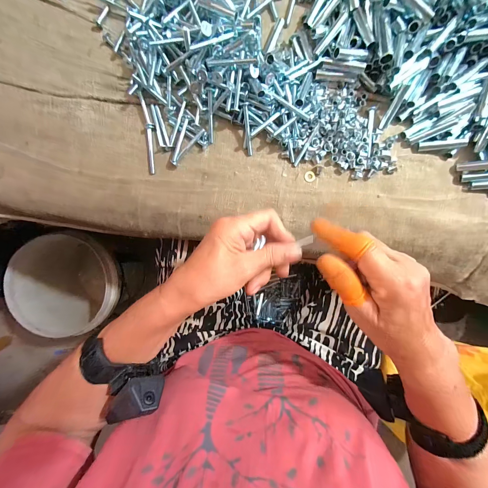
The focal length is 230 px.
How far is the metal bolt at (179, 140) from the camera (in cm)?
28.2
